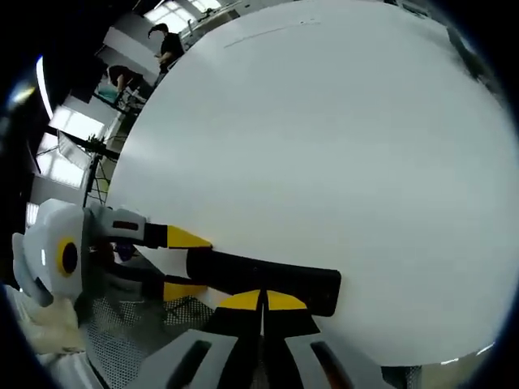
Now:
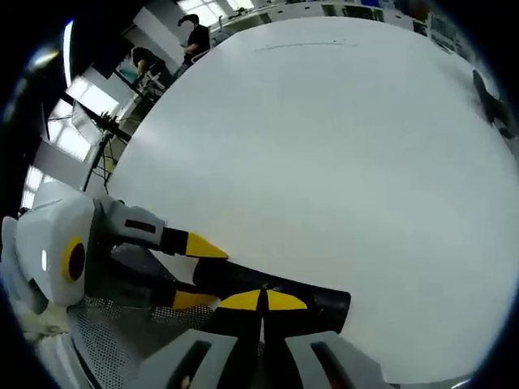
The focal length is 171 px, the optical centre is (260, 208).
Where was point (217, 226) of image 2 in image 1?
[202, 220]
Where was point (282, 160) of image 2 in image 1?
[255, 145]
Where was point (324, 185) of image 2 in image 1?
[298, 162]
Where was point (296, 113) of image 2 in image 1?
[265, 98]
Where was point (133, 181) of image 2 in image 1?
[126, 194]
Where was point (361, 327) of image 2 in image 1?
[359, 306]
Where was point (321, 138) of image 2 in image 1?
[291, 118]
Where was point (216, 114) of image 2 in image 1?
[193, 115]
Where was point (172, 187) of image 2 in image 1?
[160, 192]
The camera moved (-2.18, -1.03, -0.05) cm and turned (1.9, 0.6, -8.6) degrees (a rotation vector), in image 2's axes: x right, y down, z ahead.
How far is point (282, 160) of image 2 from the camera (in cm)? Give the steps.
In image 1: (255, 145)
Lens distortion: small
Without the rotation = (255, 145) rotated by (-1.9, -0.6, 8.6) degrees = (262, 151)
Shift in x = 262 - 282 = -20 px
Pixels from centre = 262 - 260 = 2 px
Depth = (focal length * move right - pixels from centre * move ahead) / shift = (171 * (-2.18) - 2 * (-0.05)) / (-20) = (-372.78 - (-0.1)) / (-20) = -372.68 / (-20) = 18.6 cm
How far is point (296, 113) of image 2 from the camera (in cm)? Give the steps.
In image 1: (265, 98)
Lens distortion: too large to triangulate
Depth ≈ 19.7 cm
